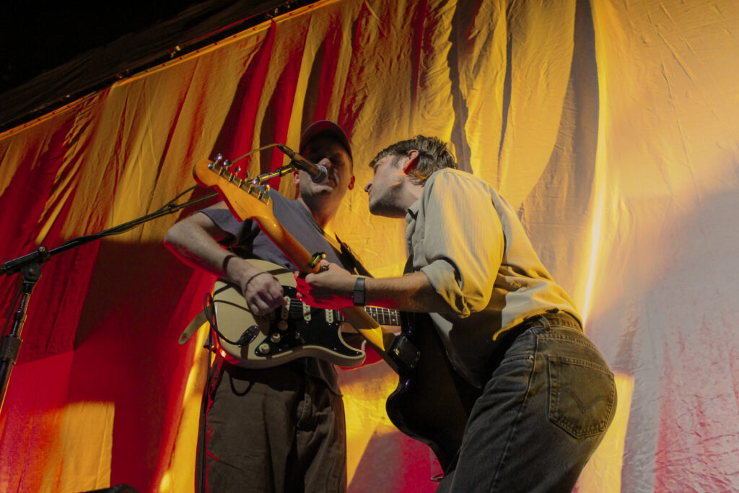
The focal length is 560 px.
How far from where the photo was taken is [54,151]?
12.0 ft

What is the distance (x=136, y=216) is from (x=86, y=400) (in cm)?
100

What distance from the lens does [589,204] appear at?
225 centimetres

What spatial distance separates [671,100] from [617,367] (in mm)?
1146

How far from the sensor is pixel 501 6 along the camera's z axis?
281 cm

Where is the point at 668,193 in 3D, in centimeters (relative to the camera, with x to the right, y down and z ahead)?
(115, -20, 215)

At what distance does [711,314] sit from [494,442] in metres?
1.20

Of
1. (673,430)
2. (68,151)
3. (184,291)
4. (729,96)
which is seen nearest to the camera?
(673,430)

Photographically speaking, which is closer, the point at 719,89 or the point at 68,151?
the point at 719,89

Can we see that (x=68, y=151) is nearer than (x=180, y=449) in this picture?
No

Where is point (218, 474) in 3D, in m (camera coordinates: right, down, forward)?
(-0.43, 0.65, 1.58)

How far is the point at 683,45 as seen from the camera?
7.82ft

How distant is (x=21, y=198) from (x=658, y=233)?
3.68 metres

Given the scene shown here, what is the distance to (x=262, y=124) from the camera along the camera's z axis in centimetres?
305

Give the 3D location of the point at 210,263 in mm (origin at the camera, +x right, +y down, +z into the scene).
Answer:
(-520, 54, 1819)

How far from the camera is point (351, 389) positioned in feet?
7.72

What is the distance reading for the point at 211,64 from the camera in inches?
137

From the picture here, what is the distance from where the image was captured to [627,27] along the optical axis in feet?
8.31

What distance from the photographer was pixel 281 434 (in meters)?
1.64

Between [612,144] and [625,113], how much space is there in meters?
0.16

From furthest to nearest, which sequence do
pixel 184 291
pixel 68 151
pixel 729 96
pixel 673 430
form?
pixel 68 151, pixel 184 291, pixel 729 96, pixel 673 430

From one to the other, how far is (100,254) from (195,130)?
0.87 metres

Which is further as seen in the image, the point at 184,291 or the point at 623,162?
the point at 184,291
